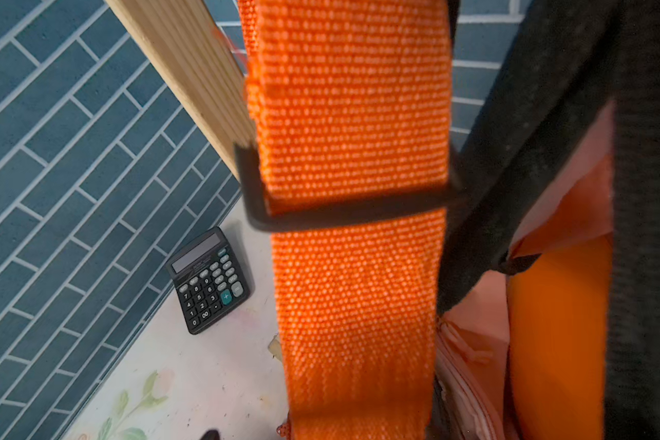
Question: Jaw opening for the calculator? Answer in mm.
Answer: 118 millimetres.

Question: Please report the distance between the lens and the calculator. Answer in mm.
Answer: 593 millimetres.

